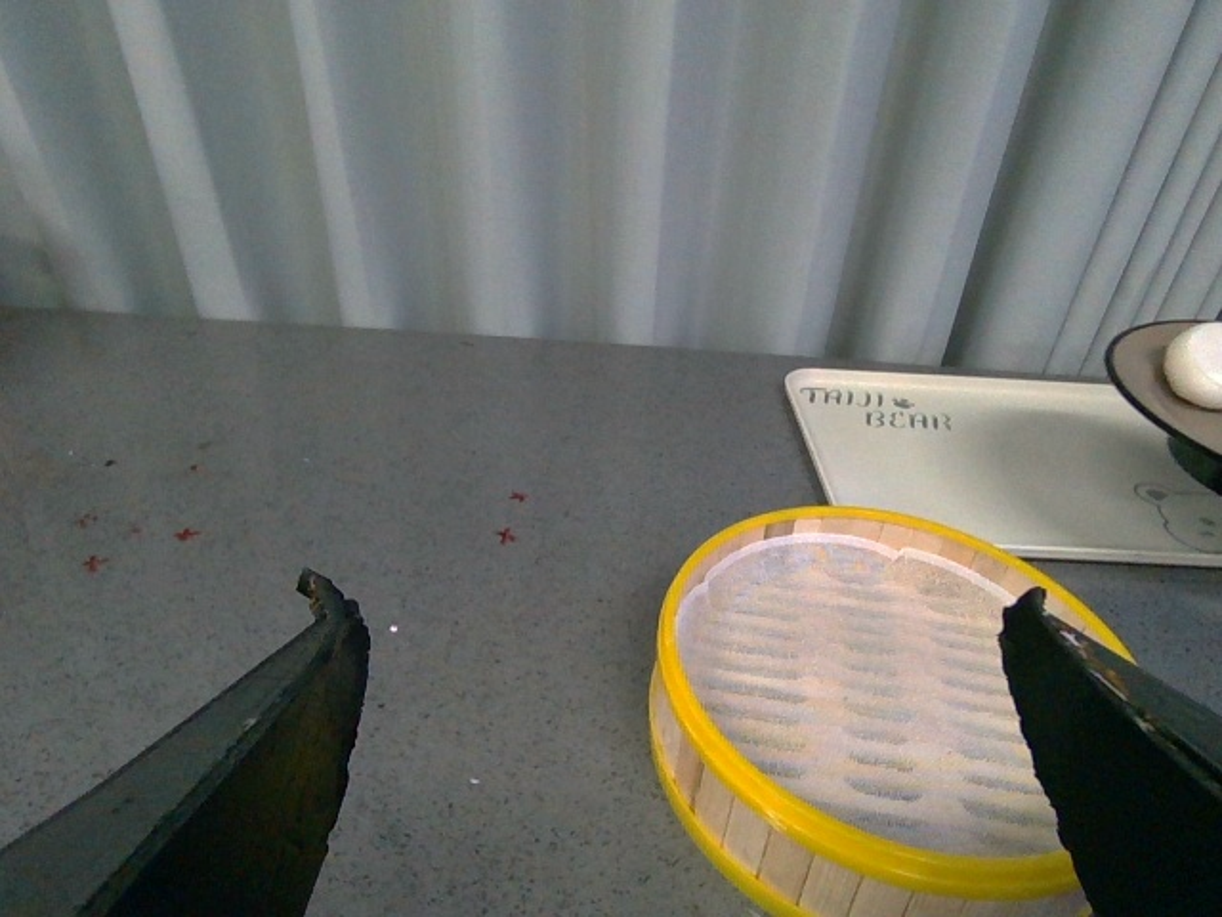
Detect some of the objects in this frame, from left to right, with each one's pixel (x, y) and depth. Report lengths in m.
yellow round basket: [835, 726]; 0.352 m
gray curtain: [995, 184]; 0.706 m
white rectangular tray: [1032, 469]; 0.604 m
white round object: [1192, 365]; 0.446 m

